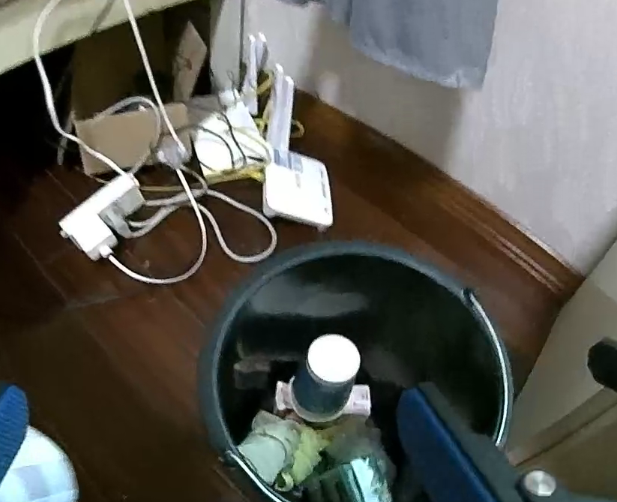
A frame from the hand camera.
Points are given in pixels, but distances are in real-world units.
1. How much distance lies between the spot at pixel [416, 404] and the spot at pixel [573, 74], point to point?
59.7cm
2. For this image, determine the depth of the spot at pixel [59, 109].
73.1cm
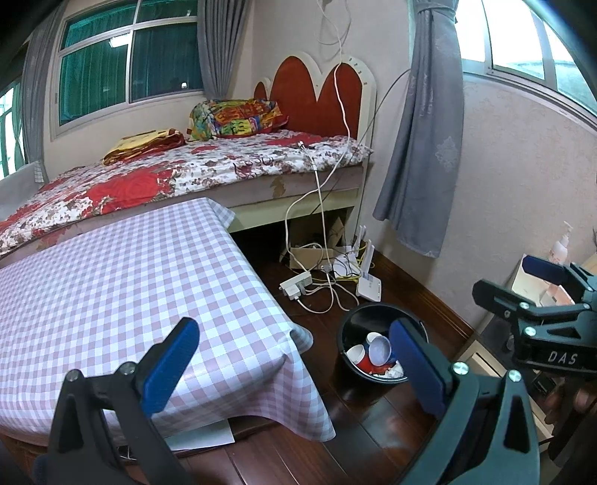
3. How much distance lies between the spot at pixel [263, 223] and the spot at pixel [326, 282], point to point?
37.5cm
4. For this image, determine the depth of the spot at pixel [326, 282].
98.3cm
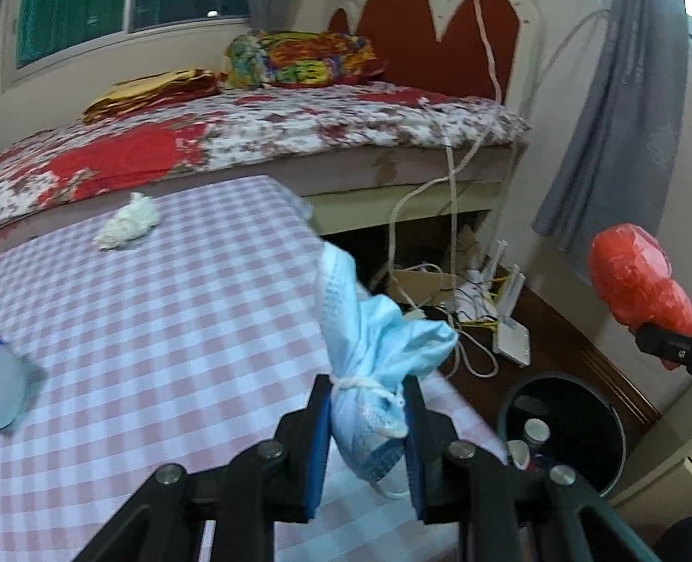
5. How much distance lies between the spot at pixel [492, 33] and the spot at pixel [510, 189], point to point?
50.0cm
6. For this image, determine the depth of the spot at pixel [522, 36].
64.7cm
